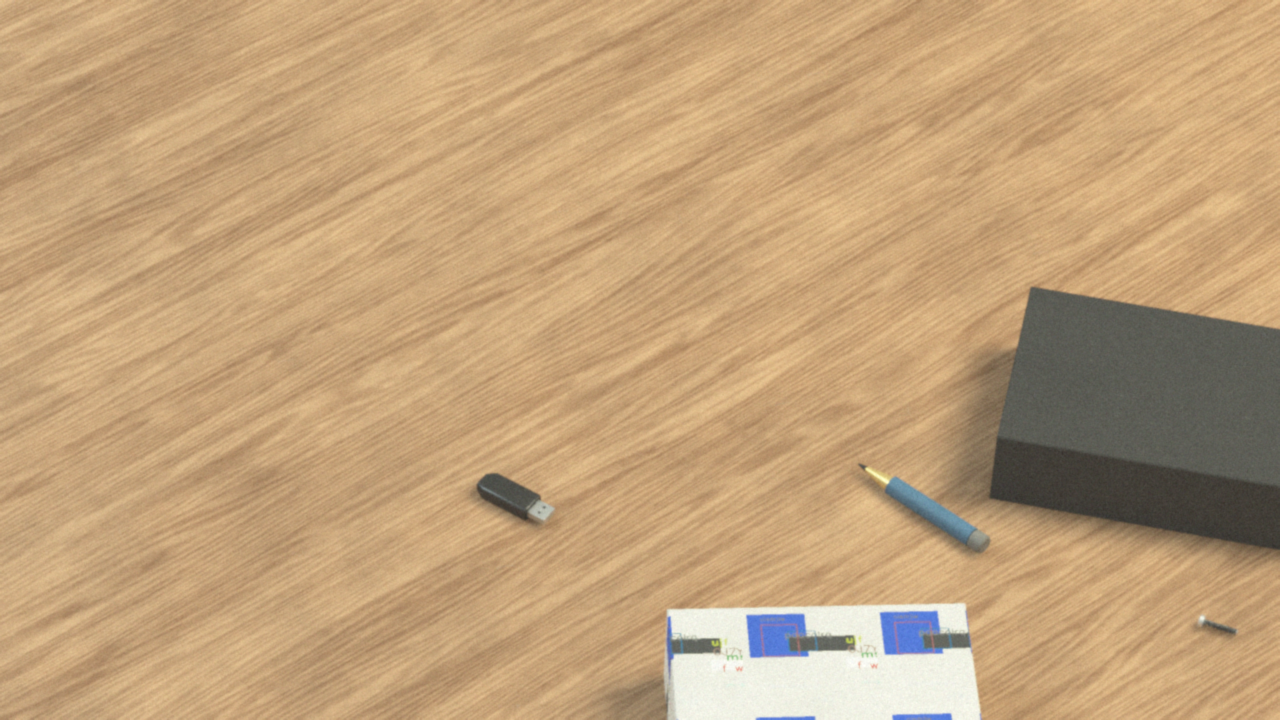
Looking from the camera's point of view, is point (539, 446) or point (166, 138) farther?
point (166, 138)

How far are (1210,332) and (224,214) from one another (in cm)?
62.9

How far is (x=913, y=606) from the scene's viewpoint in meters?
2.499

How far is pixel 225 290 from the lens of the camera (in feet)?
9.011

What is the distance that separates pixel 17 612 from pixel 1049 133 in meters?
0.765

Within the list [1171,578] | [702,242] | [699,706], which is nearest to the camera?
[699,706]

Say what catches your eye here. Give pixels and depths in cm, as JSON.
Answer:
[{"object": "marker", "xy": [930, 510], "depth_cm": 261.7}]

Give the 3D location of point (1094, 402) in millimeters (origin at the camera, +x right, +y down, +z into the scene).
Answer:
(271, 25, 2623)

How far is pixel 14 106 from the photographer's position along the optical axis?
9.389ft

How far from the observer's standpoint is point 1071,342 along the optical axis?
2658 mm

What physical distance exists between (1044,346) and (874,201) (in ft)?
0.698

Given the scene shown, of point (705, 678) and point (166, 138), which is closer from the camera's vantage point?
point (705, 678)

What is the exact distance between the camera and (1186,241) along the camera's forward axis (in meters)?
2.803

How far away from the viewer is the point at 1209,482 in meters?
2.589

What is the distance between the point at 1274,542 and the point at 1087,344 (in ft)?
0.542

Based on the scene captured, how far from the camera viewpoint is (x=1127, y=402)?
2.624m

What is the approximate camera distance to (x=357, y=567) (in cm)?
258.6

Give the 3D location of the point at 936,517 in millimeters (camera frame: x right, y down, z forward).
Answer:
(176, 94, 2614)
